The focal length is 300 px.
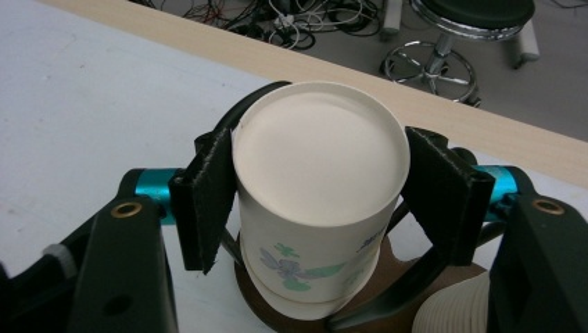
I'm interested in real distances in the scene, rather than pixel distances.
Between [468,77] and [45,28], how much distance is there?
128.5cm

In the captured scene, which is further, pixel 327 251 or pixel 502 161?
pixel 502 161

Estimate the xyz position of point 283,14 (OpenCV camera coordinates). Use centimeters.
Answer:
(-4.5, -74.5, 146.3)

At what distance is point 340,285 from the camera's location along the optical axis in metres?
0.115

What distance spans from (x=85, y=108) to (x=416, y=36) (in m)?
1.446

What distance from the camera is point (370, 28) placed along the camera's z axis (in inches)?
56.14

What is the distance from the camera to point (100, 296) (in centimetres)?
4.8

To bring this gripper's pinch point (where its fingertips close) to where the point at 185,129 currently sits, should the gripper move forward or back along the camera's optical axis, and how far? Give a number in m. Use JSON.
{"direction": "forward", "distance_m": 0.160}

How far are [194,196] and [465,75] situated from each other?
4.450 ft

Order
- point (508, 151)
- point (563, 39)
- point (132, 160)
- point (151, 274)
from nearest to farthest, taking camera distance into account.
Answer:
point (151, 274) → point (132, 160) → point (508, 151) → point (563, 39)

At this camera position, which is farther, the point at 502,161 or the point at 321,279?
the point at 502,161

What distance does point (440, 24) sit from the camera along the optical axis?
0.774m

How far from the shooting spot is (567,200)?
0.250m

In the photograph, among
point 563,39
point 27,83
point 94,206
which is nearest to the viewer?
point 94,206

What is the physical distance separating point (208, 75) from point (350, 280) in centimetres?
26.1

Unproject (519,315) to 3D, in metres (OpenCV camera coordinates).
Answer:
(0.048, 0.032, 0.064)

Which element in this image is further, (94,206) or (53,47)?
(53,47)

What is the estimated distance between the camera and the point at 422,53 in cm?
129.0

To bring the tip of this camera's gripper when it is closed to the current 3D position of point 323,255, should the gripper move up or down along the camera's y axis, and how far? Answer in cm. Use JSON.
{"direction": "down", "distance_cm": 1.9}

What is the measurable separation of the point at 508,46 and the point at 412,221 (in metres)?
1.541

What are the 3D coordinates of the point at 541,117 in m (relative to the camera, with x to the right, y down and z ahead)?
(0.948, -0.190, 1.137)

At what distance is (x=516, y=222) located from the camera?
6.9 centimetres

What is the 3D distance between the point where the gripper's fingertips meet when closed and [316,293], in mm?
42

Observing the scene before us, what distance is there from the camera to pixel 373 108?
0.103m

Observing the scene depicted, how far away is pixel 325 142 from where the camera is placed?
0.323 feet

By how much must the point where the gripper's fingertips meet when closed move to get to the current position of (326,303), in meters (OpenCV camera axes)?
(0.006, 0.051, 0.018)
